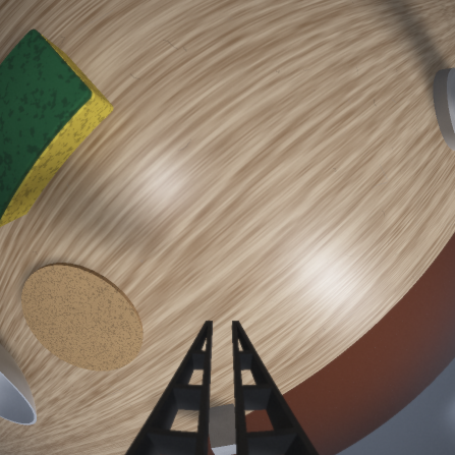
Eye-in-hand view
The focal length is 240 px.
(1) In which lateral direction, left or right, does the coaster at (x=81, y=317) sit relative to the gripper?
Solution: Left
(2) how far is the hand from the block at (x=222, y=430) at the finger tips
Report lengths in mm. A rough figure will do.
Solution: About 159 mm
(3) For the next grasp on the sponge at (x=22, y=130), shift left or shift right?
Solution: Left
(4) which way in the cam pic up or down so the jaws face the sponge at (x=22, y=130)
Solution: Up
